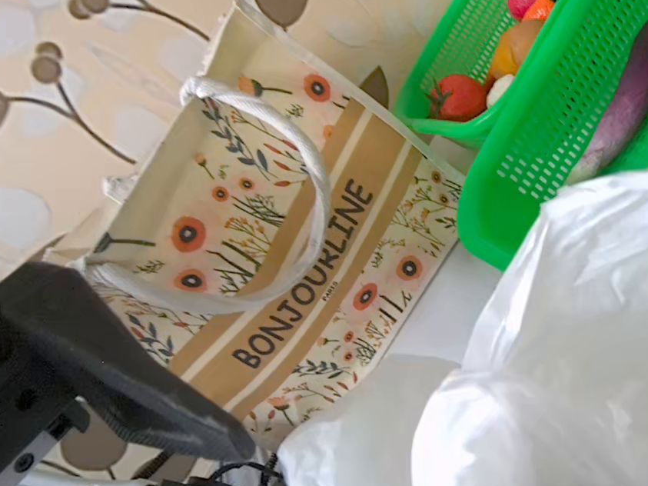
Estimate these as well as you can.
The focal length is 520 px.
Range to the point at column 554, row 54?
0.398 m
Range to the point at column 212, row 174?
0.508 m
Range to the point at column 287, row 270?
0.526 m
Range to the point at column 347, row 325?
0.578 m
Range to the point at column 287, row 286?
0.486 m
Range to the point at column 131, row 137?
0.740 m
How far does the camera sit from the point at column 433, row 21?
0.794 m
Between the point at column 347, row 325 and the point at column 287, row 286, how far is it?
0.118 m
